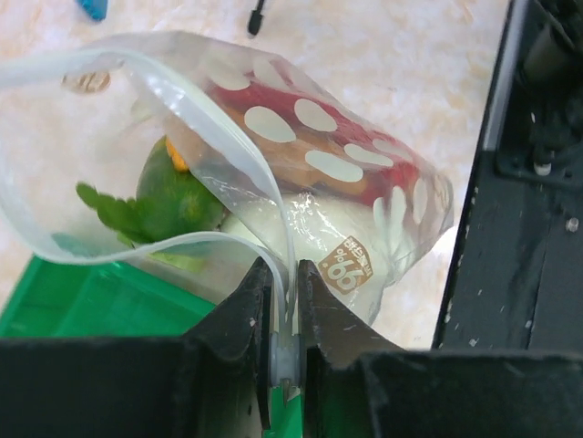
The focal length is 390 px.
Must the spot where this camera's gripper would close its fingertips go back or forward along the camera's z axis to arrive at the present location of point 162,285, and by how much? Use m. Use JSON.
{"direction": "forward", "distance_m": 0.139}

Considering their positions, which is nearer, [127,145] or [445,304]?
[445,304]

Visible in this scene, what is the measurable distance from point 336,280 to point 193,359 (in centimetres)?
12.5

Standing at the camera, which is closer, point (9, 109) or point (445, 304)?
point (445, 304)

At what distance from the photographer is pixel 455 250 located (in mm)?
329

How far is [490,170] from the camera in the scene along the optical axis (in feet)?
1.116

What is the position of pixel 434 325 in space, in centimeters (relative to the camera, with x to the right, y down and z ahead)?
(11.4, 8.5, 31.5)

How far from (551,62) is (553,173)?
3.44 inches

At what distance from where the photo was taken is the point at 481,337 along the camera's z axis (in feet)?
1.004

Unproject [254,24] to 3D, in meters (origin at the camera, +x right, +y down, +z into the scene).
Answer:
(-0.039, -0.202, 0.406)

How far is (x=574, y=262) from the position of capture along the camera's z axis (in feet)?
1.008

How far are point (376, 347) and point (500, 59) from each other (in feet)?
1.262

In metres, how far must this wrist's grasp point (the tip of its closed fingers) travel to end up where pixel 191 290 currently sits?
0.220

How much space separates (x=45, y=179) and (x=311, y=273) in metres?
0.376

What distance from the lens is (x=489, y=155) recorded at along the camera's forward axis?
0.343 meters

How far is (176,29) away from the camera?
0.429 metres

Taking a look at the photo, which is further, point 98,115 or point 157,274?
point 98,115

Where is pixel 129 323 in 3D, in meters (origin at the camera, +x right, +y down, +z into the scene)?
(-0.143, 0.092, 0.344)

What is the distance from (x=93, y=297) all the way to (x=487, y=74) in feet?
1.373

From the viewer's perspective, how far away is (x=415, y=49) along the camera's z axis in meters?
0.384

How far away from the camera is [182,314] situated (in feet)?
1.115

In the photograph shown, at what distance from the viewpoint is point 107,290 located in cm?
35.5

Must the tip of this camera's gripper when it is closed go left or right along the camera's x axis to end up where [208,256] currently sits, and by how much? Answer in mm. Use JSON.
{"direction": "left", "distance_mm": 72}

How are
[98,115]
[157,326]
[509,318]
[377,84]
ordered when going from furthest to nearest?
[98,115]
[377,84]
[157,326]
[509,318]

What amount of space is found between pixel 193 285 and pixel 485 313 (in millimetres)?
243

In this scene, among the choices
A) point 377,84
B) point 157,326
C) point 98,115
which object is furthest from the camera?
point 98,115

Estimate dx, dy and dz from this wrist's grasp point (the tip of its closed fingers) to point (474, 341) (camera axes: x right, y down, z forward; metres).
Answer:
(0.144, 0.076, 0.157)
